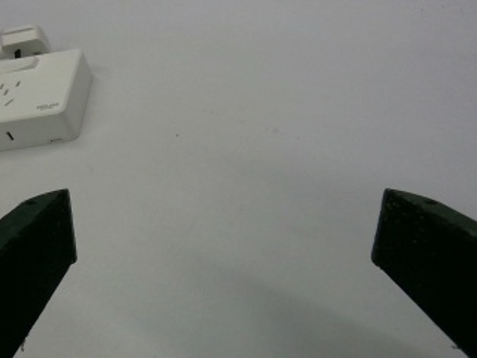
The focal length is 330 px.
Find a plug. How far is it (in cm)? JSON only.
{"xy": [23, 41], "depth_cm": 27.2}
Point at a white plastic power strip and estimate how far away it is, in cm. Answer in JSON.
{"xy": [6, 105], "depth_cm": 22.0}
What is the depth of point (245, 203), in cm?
17.0
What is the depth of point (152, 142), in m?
0.211
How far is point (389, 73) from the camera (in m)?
0.227
